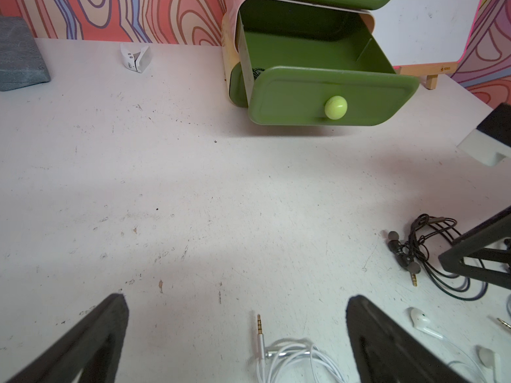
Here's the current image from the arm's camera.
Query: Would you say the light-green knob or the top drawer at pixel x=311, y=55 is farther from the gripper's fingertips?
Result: top drawer
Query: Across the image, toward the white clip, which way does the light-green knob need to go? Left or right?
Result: left
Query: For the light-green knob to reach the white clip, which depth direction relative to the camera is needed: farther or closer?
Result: farther
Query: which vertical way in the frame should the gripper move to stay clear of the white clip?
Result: down
